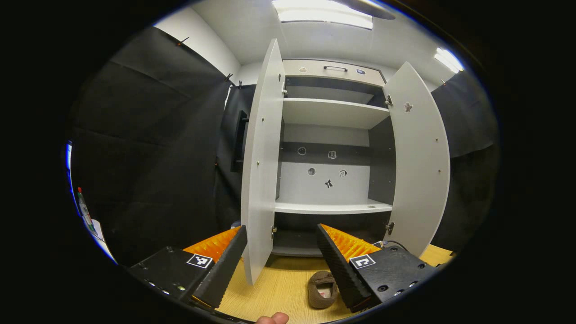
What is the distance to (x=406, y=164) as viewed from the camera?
0.364 meters

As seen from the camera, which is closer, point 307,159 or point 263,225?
point 263,225

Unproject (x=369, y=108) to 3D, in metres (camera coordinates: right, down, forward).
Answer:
(0.340, -0.254, 0.484)

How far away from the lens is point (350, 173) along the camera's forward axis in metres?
0.727

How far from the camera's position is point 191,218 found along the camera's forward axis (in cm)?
64.2

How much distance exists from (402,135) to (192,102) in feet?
3.653

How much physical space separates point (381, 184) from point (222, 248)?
670 millimetres

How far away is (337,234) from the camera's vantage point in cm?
11.6

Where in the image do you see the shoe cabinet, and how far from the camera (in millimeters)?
[330, 207], 480 millimeters

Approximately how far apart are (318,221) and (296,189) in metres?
0.230

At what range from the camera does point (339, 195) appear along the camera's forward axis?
0.723 m

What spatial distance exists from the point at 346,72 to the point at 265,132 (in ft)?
1.872

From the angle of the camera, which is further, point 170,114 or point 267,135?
point 170,114

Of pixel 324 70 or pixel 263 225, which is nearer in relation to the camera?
pixel 263 225

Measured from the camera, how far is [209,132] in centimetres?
85.7

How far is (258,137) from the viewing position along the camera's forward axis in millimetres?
253

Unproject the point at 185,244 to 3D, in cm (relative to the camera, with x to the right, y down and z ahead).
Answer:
(-59.3, 53.7, 54.6)

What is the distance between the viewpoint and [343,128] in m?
0.748
